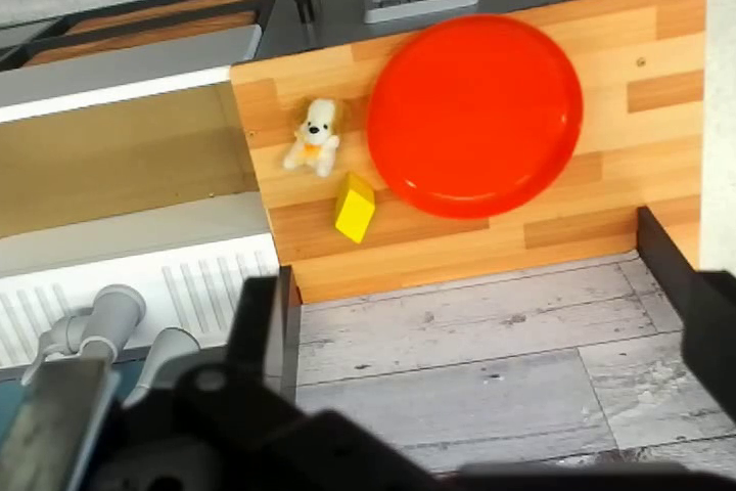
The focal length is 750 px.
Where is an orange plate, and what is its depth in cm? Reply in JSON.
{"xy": [475, 102], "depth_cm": 63.3}
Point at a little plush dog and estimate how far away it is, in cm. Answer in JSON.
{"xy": [316, 143], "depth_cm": 63.2}
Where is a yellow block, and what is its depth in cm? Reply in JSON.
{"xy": [353, 213], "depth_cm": 63.8}
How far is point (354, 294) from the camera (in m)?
0.723
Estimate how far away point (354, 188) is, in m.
0.641
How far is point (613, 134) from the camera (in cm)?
64.7
